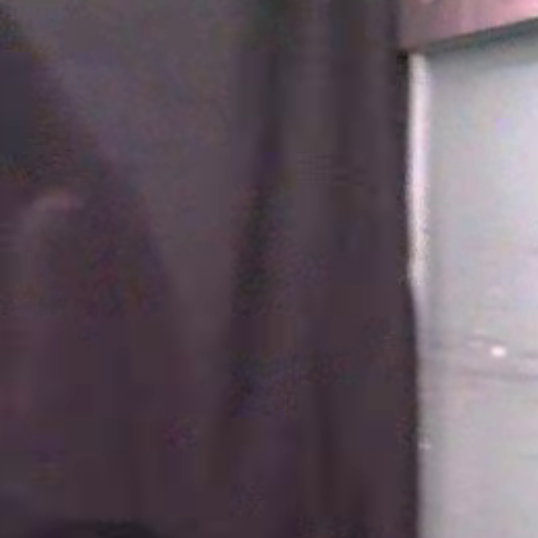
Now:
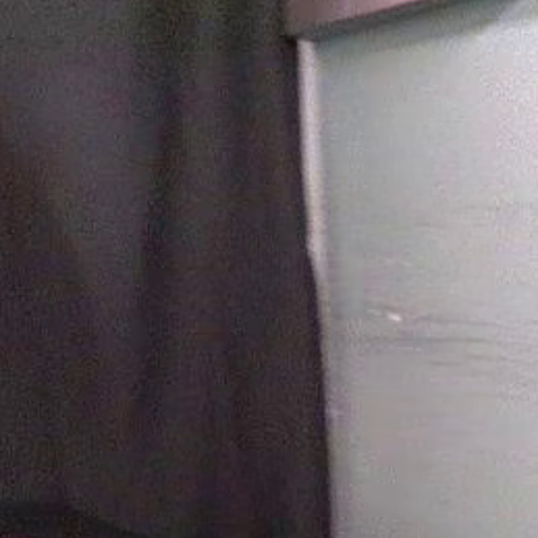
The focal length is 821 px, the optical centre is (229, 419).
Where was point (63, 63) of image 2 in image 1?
[166, 73]
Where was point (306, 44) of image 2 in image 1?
[419, 58]
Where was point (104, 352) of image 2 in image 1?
[192, 370]
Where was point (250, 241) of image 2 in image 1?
[349, 263]
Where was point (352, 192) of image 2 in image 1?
[460, 215]
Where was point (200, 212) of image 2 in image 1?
[298, 230]
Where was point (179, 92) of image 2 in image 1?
[284, 105]
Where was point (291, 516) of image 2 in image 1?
out of view
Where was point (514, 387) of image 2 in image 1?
out of view
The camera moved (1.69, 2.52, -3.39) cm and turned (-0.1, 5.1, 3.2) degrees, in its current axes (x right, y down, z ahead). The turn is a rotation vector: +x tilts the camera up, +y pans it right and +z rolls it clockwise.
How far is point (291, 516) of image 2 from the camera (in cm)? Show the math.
Match in image 1: out of view, so can't triangulate
Depth by eye ≈ 97.1 cm
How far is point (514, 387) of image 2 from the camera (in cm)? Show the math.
Match in image 1: out of view, so can't triangulate
Depth by eye ≈ 80.6 cm
